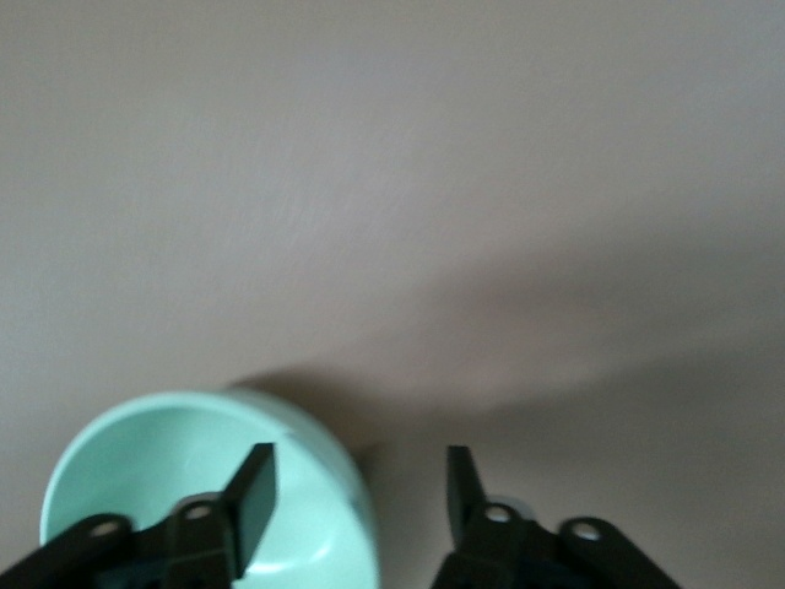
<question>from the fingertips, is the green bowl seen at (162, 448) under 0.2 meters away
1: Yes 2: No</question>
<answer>1</answer>
